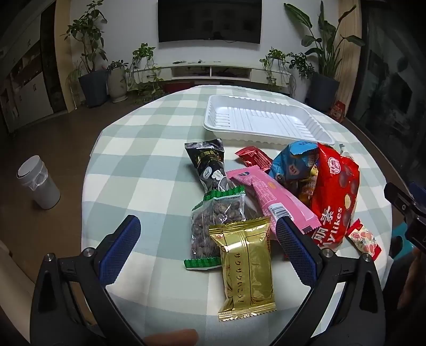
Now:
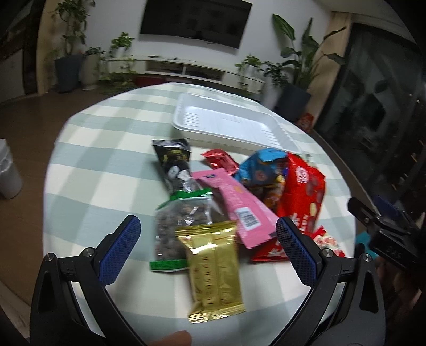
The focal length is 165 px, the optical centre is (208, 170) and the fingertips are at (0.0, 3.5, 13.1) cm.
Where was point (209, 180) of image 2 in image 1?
[243, 178]
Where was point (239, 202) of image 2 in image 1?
[272, 198]
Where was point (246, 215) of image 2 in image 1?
[279, 211]
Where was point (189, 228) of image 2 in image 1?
[222, 226]
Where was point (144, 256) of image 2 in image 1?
[179, 255]
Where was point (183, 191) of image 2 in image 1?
[217, 190]
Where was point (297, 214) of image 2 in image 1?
[330, 207]
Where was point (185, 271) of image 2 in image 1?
[219, 269]
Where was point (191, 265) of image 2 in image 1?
[223, 263]
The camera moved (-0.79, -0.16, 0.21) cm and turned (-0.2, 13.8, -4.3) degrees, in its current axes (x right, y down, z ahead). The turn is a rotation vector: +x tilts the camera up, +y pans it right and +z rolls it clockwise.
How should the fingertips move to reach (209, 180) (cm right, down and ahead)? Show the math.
Match in image 1: (243, 178)
Lens distortion: small
Corrected for the turn = (243, 178) rotated by (0.2, -13.8, 4.3) degrees = (202, 178)
Shift in x = 202 - 209 = -7 px, too small to triangulate
Estimated depth ~ 19.7 cm
Right of the camera = (x - centre x) * depth / focal length = (209 - 208) * 19.7 / 165 = 0.1 cm
Down from the camera = (y - centre y) * depth / focal length = (180 - 170) * 19.7 / 165 = 1.2 cm
From the fingertips = (right, down, depth) - fingertips = (0.1, 1.2, 19.7) - (0.0, 3.5, 13.1) = (0.1, -2.3, 6.6) cm
Would the fingertips close on that exact spot? no
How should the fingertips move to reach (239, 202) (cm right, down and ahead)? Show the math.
Match in image 1: (272, 198)
Lens distortion: too large to triangulate
Estimated depth ~ 16.4 cm
Right of the camera ~ 3.2 cm
Down from the camera ~ 3.3 cm
From the fingertips = (right, down, depth) - fingertips = (3.2, 3.3, 16.4) - (0.0, 3.5, 13.1) = (3.2, -0.2, 3.3) cm
Would the fingertips close on that exact spot? no
